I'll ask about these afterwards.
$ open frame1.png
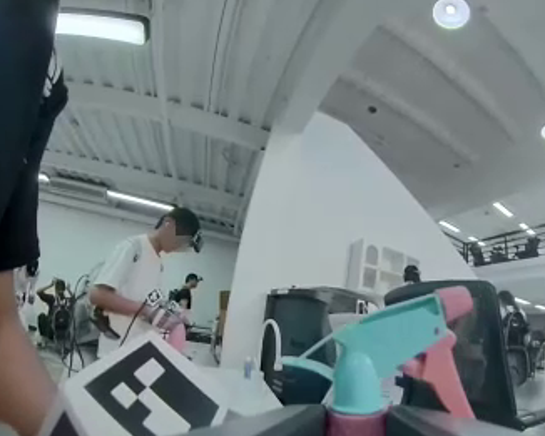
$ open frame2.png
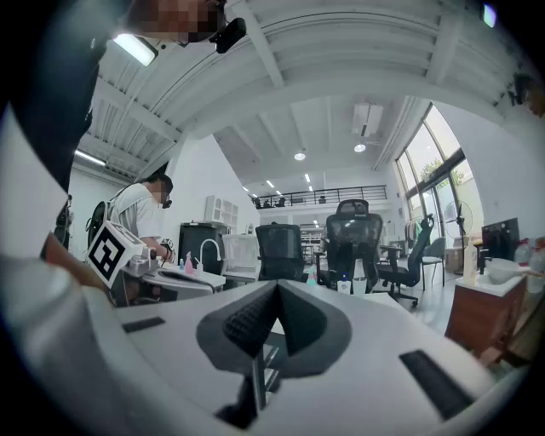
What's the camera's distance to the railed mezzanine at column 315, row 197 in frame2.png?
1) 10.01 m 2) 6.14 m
2

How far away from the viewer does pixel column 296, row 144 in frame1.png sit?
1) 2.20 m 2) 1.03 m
1

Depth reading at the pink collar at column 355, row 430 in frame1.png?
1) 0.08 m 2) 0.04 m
1

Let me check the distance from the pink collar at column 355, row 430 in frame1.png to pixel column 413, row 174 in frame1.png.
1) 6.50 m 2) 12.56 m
1

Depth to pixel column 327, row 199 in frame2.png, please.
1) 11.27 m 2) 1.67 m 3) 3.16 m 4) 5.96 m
4

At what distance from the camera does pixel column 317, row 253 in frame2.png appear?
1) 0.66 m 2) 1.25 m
2

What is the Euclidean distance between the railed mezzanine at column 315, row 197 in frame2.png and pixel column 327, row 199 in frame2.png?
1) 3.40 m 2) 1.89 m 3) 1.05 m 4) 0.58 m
4

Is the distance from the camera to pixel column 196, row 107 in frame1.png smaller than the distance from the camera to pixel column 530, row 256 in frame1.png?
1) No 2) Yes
2

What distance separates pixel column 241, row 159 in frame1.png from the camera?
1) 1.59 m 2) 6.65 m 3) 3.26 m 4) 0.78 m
3

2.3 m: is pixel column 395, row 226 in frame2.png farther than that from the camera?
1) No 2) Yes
2

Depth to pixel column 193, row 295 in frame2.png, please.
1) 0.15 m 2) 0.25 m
1

